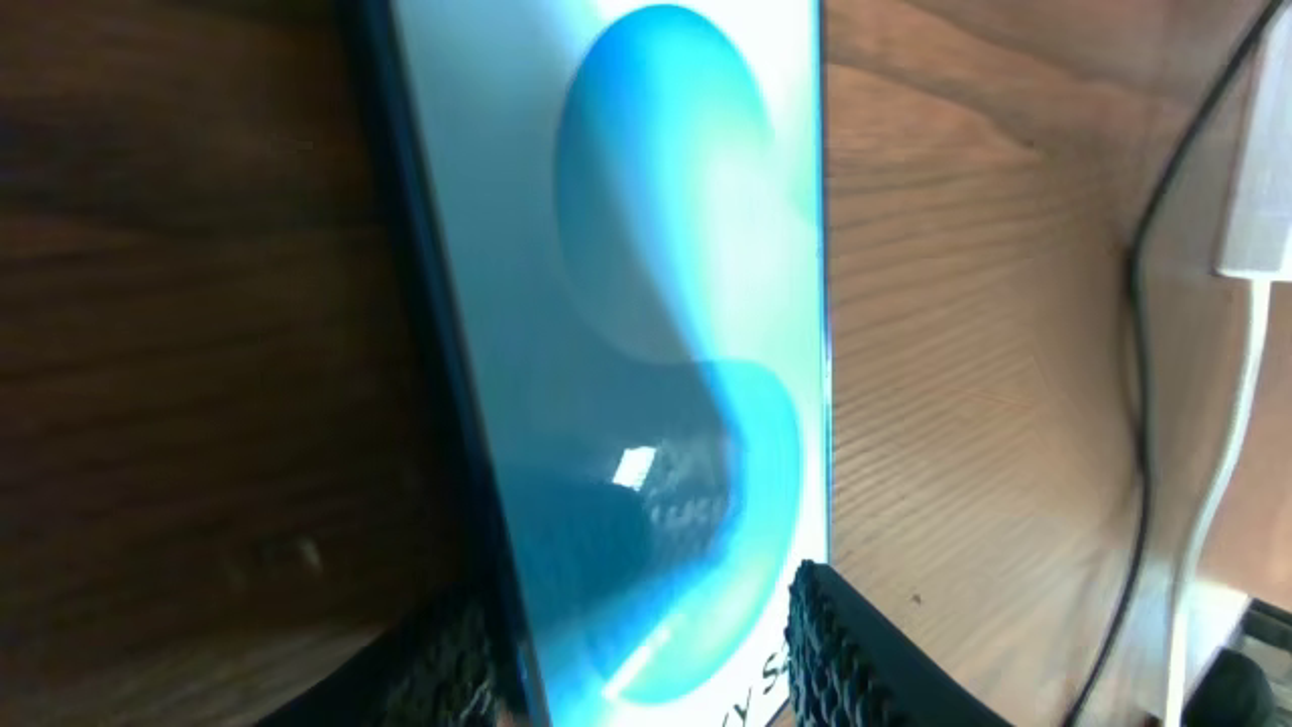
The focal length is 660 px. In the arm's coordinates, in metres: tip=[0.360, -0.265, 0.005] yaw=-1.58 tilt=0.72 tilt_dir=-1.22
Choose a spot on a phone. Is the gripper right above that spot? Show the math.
Phone: pixel (594, 128)
Where the gripper would land: (644, 596)
Gap right in the picture ≈ -0.009 m
Gap up in the picture ≈ 0.064 m
Picture right, in the arm's axes = (cos(yaw), sin(yaw)) = (cos(-1.58), sin(-1.58)) = (-0.009, -1.000)
Picture up, in the arm's axes = (-sin(yaw), cos(yaw)) = (1.000, -0.009)
Move = gap right * picture right + gap up * picture up = -0.009 * (-0.009, -1.000) + 0.064 * (1.000, -0.009) = (0.064, 0.008) m
New position = tip + move = (0.360, -0.265) + (0.064, 0.008) = (0.424, -0.257) m
Length of the move = sqrt(0.064^2 + 0.008^2) = 0.064 m
Lined up (within 0.02 m)? 0.064 >= 0.02, so no
